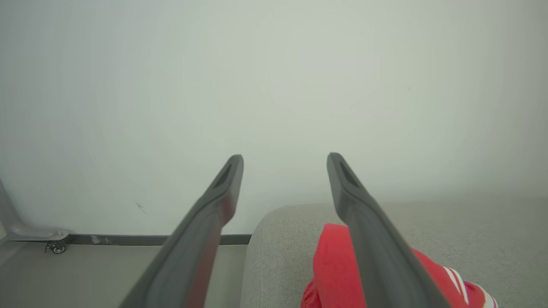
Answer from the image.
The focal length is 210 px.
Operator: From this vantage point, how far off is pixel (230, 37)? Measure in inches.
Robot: Maybe 21.4 in.
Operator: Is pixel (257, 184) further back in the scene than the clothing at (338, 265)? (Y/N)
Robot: Y
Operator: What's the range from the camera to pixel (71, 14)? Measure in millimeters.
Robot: Depth: 504 mm.
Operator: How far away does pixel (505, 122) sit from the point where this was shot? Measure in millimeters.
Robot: Estimated at 665 mm.
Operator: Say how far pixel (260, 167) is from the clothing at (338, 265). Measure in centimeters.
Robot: approx 52.6 cm
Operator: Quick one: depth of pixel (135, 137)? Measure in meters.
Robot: About 0.659 m from the camera.
